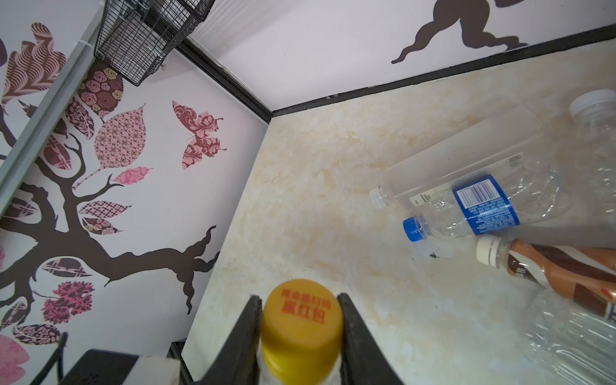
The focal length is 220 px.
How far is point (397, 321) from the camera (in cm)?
29.5
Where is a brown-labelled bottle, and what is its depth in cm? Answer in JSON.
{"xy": [544, 263], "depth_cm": 20.3}
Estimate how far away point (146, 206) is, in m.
0.57
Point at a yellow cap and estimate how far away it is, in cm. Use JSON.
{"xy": [302, 312], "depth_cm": 7.9}
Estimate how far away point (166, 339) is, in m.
0.62
